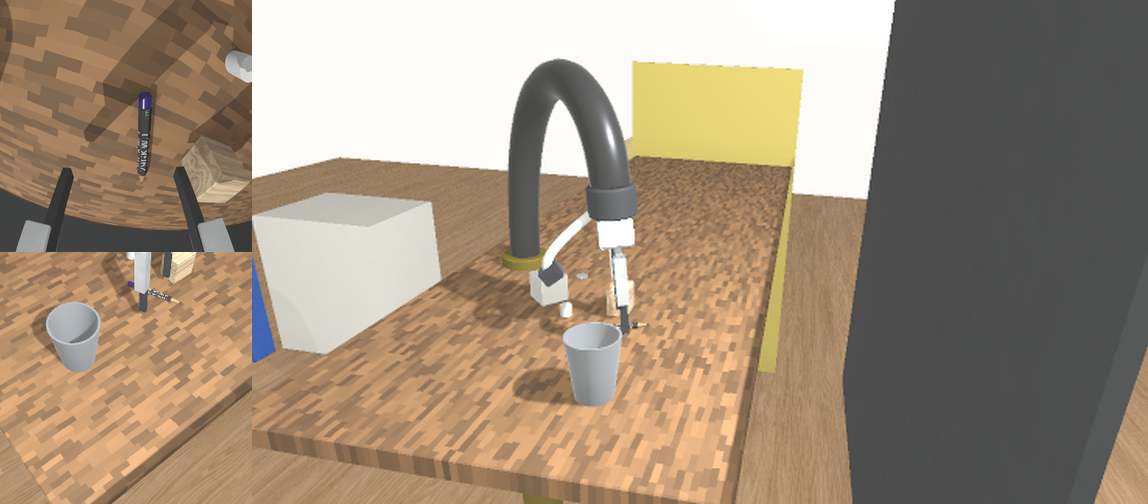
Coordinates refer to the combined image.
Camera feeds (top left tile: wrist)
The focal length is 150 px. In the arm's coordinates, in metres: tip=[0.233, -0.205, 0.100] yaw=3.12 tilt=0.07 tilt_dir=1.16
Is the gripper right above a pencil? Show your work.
Pencil: at (143, 132)
Going straight down, the gripper lands at: (124, 151)
Error right in the picture ~ 0.015 m
Error up in the picture ~ 0.028 m
Picture right, in the arm's axes = (cos(yaw), sin(yaw)) = (cos(3.12), sin(3.12)) = (-1.000, 0.022)
Picture up, in the arm's axes = (-sin(yaw), cos(yaw)) = (-0.022, -1.000)
Move = error right * picture right + error up * picture up = 0.015 * (-1.000, 0.022) + 0.028 * (-0.022, -1.000) = (-0.016, -0.028) m
Goal = tip + move = (0.233, -0.205) + (-0.016, -0.028) = (0.217, -0.233) m
Length of the move = sqrt((-0.016)**2 + (-0.028)**2) = 0.032 m
Lined up (within 0.02 m)? 0.032 >= 0.02, so no
